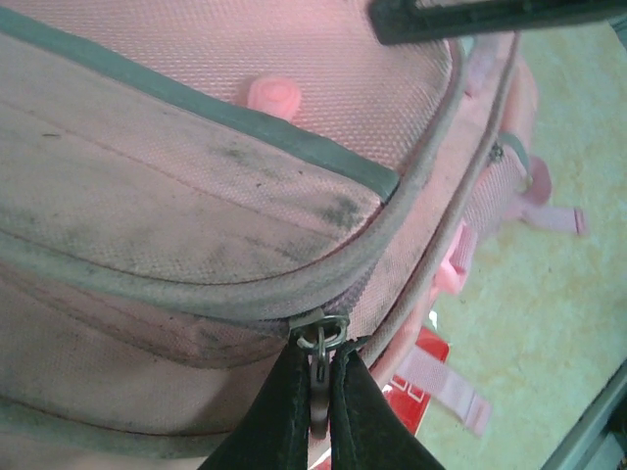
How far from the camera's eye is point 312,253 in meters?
0.14

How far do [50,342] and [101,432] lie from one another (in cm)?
3.9

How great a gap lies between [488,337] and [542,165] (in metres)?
0.18

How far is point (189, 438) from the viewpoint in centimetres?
13.1

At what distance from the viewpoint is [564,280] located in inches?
13.47

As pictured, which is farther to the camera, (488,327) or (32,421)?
(488,327)

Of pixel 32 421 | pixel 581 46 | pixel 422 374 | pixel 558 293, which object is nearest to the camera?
pixel 32 421

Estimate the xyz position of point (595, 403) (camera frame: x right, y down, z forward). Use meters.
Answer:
(0.242, 0.144, 0.323)

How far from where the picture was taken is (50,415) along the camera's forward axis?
13.3cm

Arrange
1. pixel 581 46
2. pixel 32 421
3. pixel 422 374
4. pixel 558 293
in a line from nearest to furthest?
pixel 32 421 < pixel 422 374 < pixel 558 293 < pixel 581 46

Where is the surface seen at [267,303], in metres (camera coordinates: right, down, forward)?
(-0.015, 0.024, 0.133)

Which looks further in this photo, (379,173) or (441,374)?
(441,374)

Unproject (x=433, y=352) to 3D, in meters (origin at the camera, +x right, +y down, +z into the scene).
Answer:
(0.088, 0.085, 0.274)

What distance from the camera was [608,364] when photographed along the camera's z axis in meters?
0.34

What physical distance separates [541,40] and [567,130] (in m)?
0.10

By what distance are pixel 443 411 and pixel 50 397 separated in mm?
240

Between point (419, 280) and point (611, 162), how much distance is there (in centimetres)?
37.8

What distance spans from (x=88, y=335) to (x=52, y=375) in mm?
17

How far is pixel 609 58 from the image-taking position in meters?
0.45

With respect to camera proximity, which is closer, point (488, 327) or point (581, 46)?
point (488, 327)

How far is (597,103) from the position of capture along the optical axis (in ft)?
1.39

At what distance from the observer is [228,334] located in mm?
144

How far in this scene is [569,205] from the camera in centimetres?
36.7
